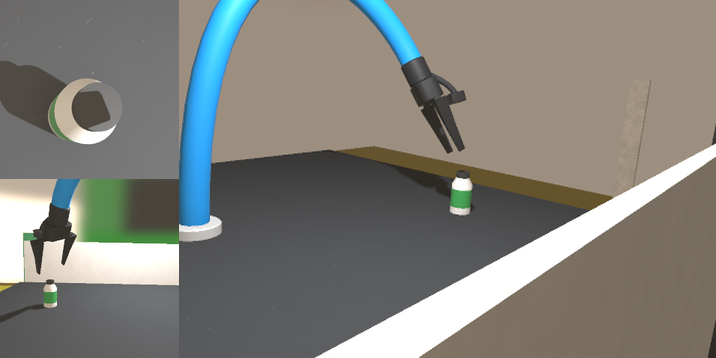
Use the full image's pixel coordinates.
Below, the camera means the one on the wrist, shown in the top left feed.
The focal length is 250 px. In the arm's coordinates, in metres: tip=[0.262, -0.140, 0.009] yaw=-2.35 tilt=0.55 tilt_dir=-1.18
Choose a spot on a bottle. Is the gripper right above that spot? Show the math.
Bottle: at (85, 111)
Spot straight below the gripper: (78, 137)
Gap right in the image ≈ 0.000 m
Gap up in the image ≈ 0.016 m
Image right, in the arm's axes = (cos(yaw), sin(yaw)) = (cos(-2.35), sin(-2.35)) = (-0.703, -0.711)
Image up, in the arm's axes = (-sin(yaw), cos(yaw)) = (0.711, -0.703)
Move = gap right · image right + gap up · image up = 0.000 · (-0.703, -0.711) + 0.016 · (0.711, -0.703) = (0.011, -0.011) m
Goal = tip + move = (0.262, -0.140) + (0.011, -0.011) = (0.273, -0.151) m
Distance to move = √(0.011² + (-0.011)²) = 0.016 m
Lined up (within 0.02 m)? 0.016 < 0.02, so yes
